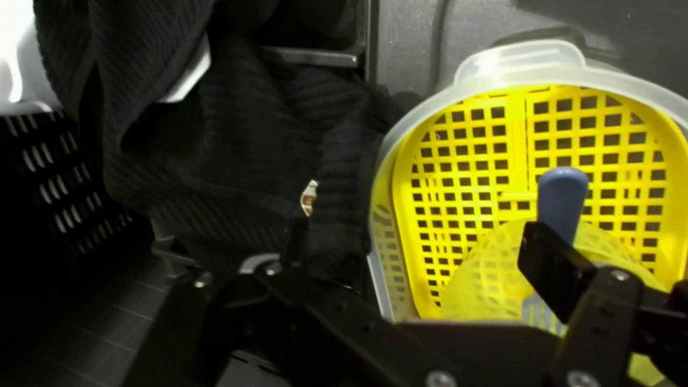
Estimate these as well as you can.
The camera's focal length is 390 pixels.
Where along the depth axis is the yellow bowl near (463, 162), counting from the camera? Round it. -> 22 centimeters.
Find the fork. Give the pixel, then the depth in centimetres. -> (563, 196), 16 centimeters
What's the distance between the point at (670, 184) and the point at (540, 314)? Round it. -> 9 centimeters.
